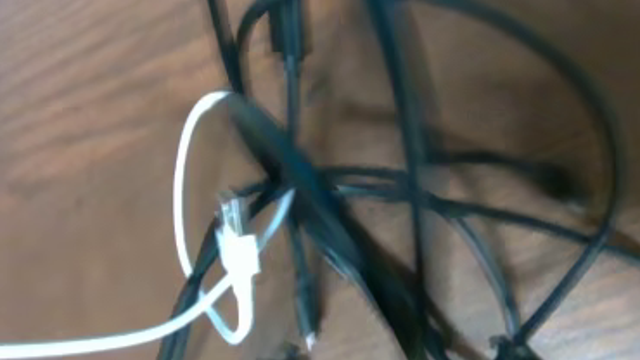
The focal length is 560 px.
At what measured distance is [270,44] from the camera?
269mm

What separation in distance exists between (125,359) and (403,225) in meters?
0.156

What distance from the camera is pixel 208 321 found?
265mm

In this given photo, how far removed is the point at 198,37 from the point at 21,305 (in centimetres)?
17.3

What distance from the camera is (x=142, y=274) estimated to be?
0.286 meters

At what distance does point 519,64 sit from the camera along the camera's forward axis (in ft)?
0.705

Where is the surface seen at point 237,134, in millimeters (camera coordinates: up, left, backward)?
(21, 37, -271)

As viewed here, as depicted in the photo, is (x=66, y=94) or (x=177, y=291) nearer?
(x=177, y=291)

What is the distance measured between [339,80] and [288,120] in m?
0.030

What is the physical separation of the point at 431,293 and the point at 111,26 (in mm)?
222

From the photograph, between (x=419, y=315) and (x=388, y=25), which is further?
(x=388, y=25)

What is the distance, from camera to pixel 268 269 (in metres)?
0.254

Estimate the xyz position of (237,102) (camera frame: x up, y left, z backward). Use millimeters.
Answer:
(35, 36, -264)

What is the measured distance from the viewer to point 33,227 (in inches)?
12.72

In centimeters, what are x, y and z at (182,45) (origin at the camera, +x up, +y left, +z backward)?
(6.7, 6.7, -29.3)

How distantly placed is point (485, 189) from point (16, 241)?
258mm

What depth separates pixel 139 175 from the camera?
294mm

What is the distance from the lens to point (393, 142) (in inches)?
9.24

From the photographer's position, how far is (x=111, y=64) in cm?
31.3

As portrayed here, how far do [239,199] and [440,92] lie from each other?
100mm

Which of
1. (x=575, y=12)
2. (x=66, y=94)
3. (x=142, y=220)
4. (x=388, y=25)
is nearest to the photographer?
(x=575, y=12)

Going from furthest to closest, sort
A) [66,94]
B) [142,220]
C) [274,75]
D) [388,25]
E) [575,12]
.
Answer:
[66,94] > [142,220] > [274,75] > [388,25] > [575,12]

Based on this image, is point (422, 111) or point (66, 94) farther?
point (66, 94)
